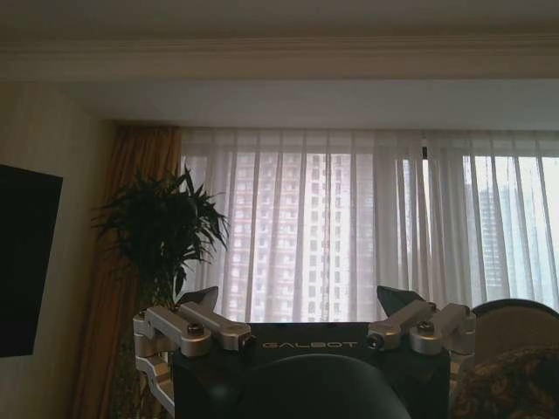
- For this image, determine the depth of the potted plant near 162,230. In cm, please. A rough figure will do.
- 186 cm
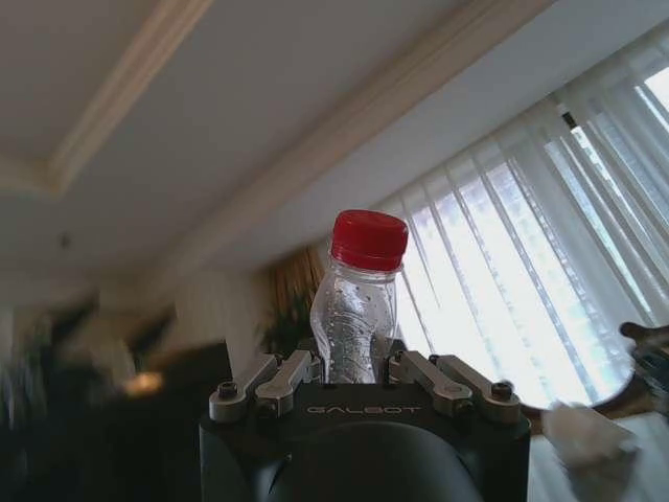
- For this image, determine the depth of the surface at 274,267. In cm, please. A rough figure will do.
- 349 cm
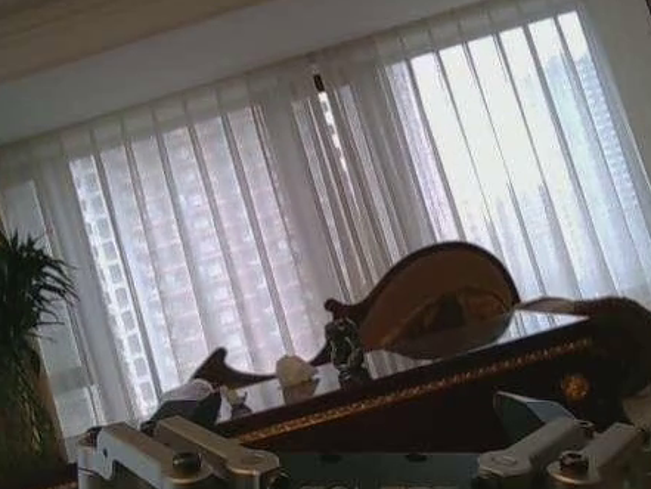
- For this image, determine the depth of the wad near 293,370. In cm, please. A rough figure will do.
- 113 cm
